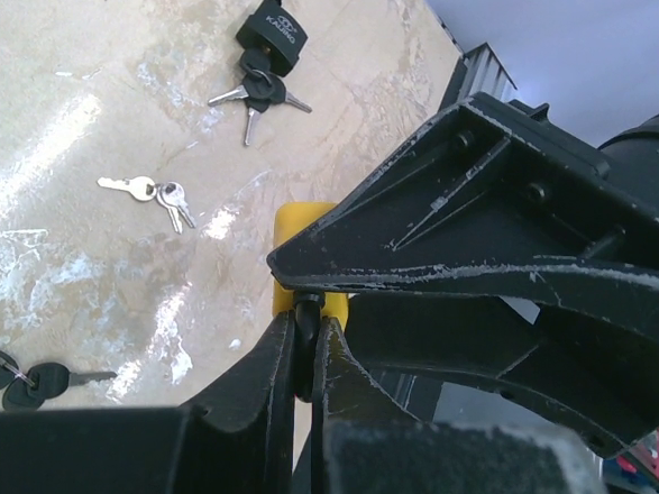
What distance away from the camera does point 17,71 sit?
288mm

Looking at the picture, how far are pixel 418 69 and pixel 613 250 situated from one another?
0.518 meters

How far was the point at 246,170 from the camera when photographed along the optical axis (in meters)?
0.390

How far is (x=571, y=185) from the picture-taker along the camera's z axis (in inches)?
4.57

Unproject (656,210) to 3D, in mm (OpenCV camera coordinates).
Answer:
(77, -9, 102)

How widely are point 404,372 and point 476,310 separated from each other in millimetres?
37

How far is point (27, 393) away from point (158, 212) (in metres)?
0.146

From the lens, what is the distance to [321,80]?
1.506 feet

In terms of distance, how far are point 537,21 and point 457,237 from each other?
2.108ft

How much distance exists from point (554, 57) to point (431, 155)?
64.8 cm

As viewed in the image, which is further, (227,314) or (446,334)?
(227,314)

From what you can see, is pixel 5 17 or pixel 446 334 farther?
pixel 5 17

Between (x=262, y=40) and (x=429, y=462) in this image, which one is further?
(x=262, y=40)

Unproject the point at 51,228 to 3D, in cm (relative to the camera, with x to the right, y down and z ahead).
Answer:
(-18.6, -1.2, 29.0)

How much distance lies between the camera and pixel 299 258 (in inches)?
5.31

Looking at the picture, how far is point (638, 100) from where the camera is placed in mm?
655

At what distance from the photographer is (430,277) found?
0.388ft

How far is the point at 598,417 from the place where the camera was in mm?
143

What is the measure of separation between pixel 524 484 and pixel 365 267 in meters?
0.096

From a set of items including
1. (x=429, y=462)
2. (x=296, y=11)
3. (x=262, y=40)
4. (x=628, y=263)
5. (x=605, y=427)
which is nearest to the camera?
(x=429, y=462)

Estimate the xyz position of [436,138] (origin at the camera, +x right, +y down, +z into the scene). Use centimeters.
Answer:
(3.4, -3.5, 14.1)

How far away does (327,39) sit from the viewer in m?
0.471

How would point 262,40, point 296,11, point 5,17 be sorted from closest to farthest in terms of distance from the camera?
point 5,17 → point 262,40 → point 296,11
